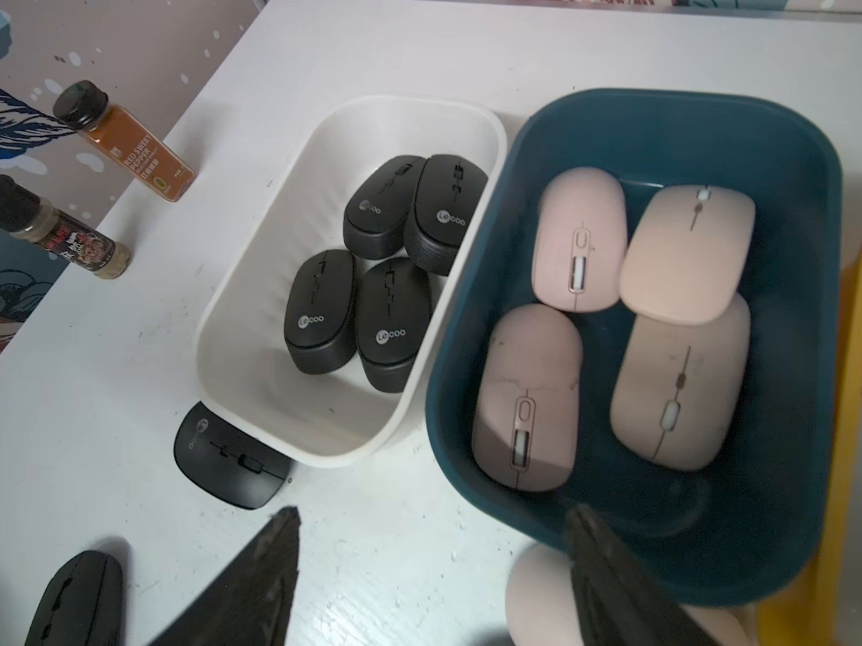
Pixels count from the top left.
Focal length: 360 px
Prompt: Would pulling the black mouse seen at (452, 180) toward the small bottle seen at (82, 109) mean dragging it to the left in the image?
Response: Yes.

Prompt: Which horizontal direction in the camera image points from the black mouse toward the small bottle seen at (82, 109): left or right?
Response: Left.

